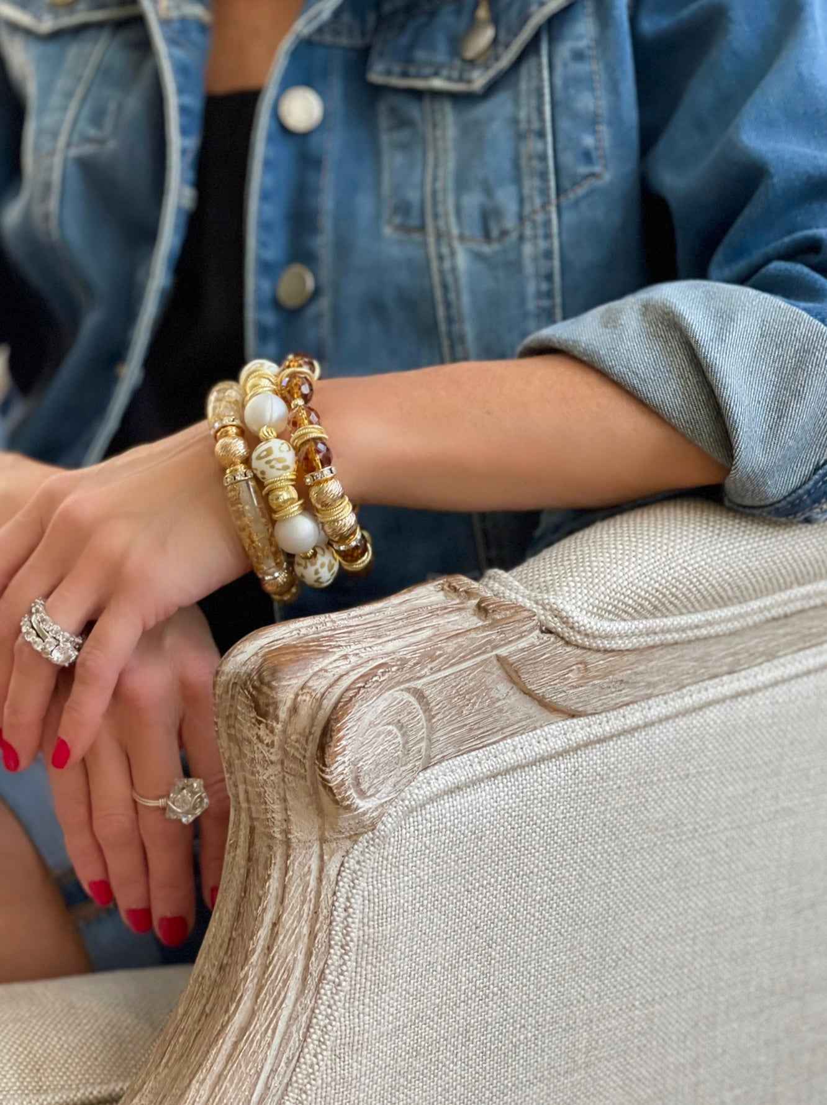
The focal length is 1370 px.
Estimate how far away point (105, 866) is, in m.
0.451
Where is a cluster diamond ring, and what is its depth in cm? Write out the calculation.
Position in the image: (180, 800)
Edge pixels: (136, 801), (209, 799)
Apparent size = sqrt((209 - 136)^2 + (801 - 799)^2) = 73 px
True size: about 2.3 cm
Distance from the camera = focal length * true size / apparent size = 1370 * 2.3 / 73 = 43.2 cm
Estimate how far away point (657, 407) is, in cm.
41.5
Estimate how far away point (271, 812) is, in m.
0.342
